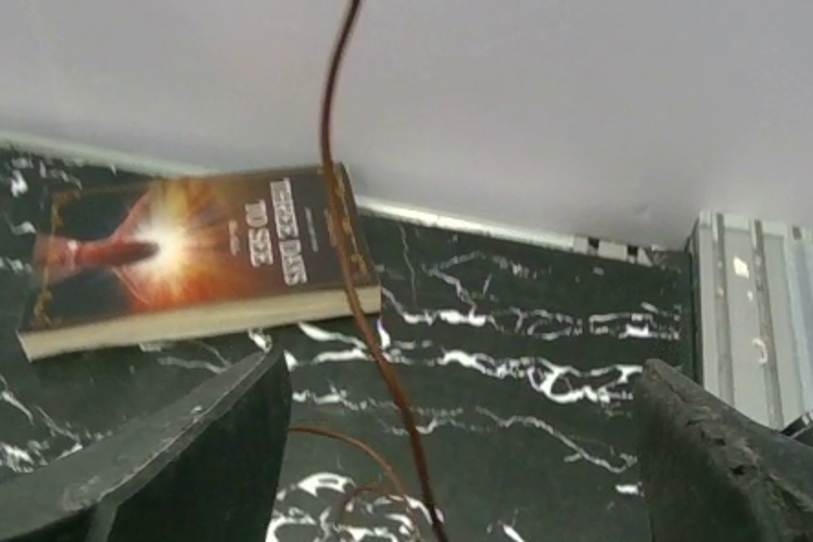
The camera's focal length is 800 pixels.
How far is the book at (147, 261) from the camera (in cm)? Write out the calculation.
Real size ~ 18.8 cm
Edge pixels: (31, 277), (332, 236)
Size in pixels = sqrt((332 - 31)**2 + (277 - 236)**2) = 304 px
Depth = focal length * real size / size in pixels = 800 * 18.8 / 304 = 49.5 cm
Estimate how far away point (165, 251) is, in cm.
51.1
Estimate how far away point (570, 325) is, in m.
0.52
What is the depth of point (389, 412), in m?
0.46
